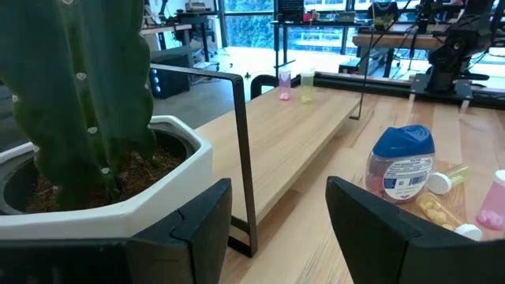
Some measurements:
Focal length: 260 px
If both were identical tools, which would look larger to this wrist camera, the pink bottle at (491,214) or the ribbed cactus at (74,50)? The ribbed cactus
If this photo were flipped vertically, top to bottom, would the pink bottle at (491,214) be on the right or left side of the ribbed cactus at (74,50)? Right
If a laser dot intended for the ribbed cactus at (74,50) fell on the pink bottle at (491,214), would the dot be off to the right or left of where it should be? Right
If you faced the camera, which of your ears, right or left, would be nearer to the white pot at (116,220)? Right
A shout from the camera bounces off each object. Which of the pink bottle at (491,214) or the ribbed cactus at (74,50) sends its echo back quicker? The ribbed cactus
